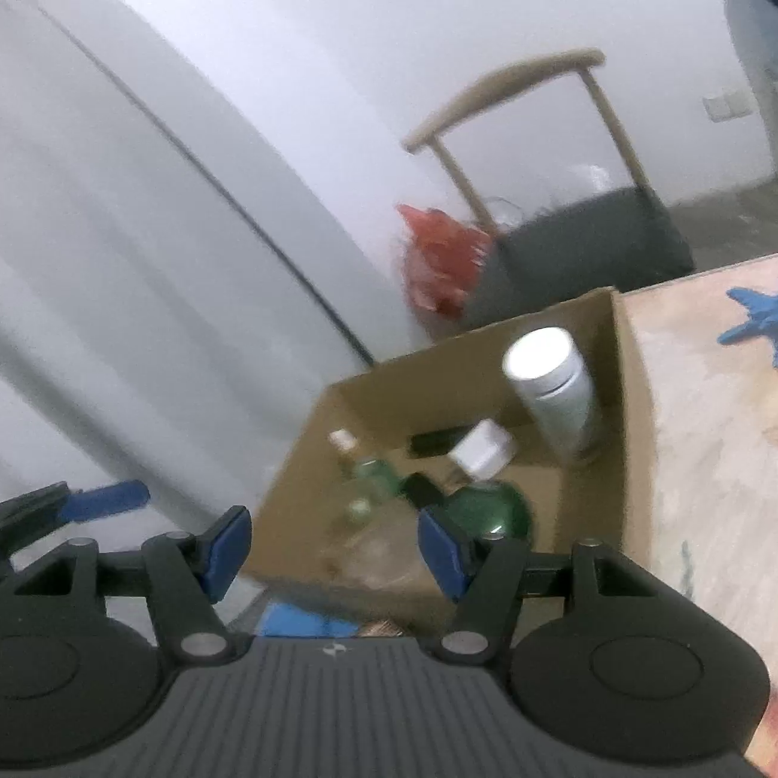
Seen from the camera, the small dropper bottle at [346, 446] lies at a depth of 40.7 centimeters.
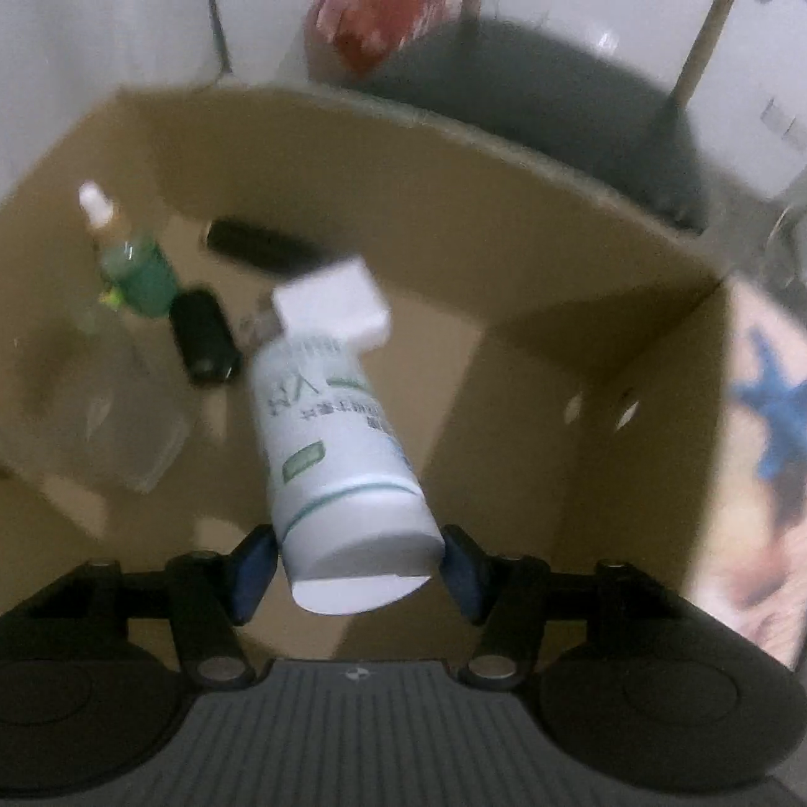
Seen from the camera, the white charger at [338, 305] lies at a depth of 22.3 centimeters.
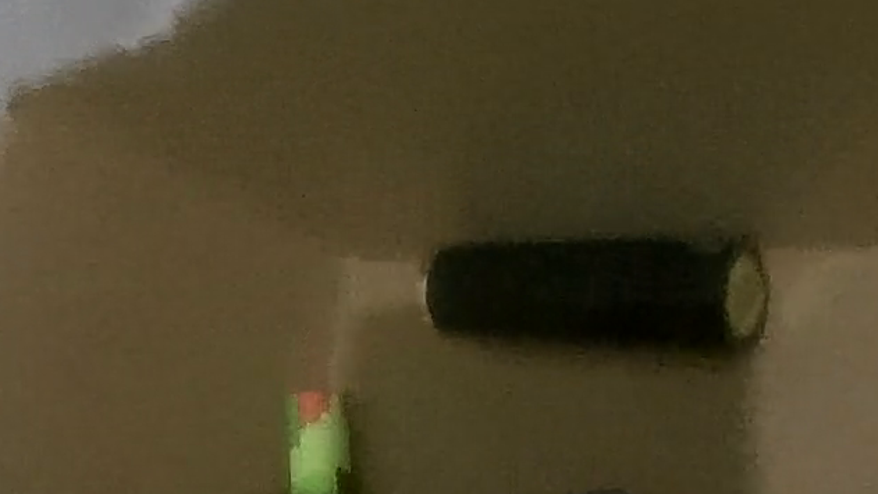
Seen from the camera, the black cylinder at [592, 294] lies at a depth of 20.4 centimeters.
